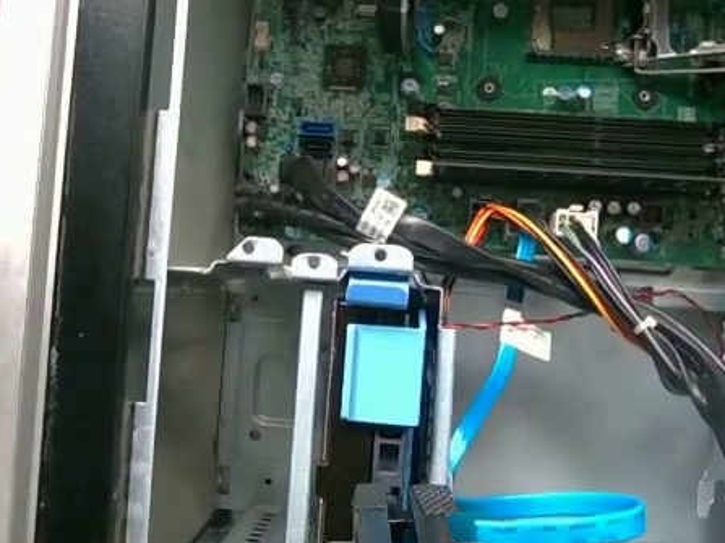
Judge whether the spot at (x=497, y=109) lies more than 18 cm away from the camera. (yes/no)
yes
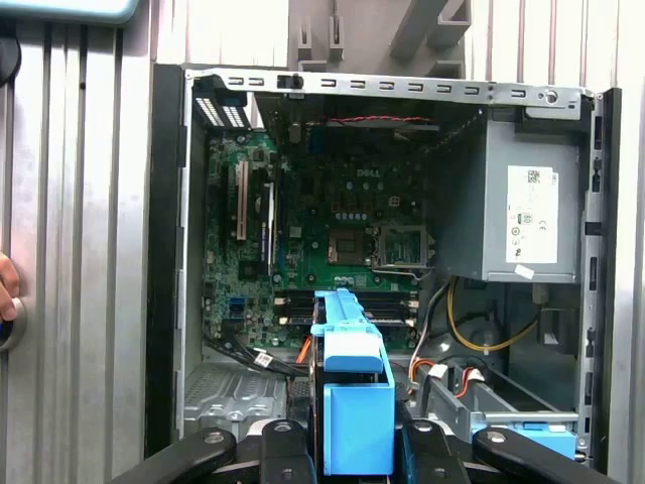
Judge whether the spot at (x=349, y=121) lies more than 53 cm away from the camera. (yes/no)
no
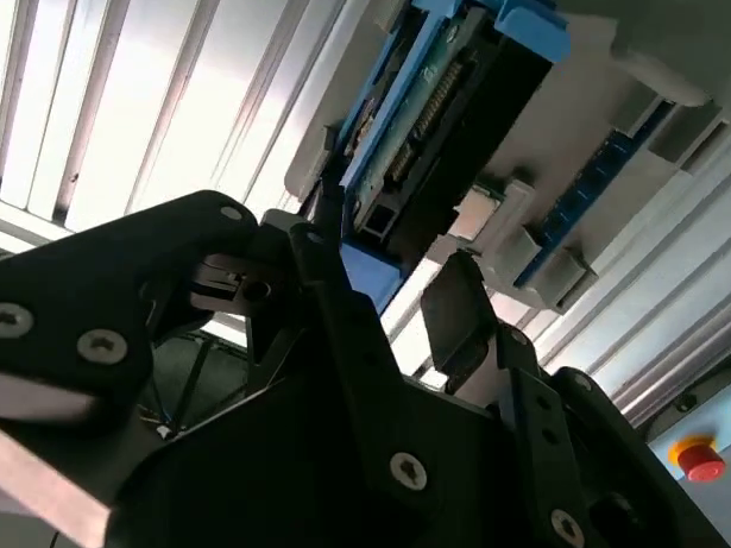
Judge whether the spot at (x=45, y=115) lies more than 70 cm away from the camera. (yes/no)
no
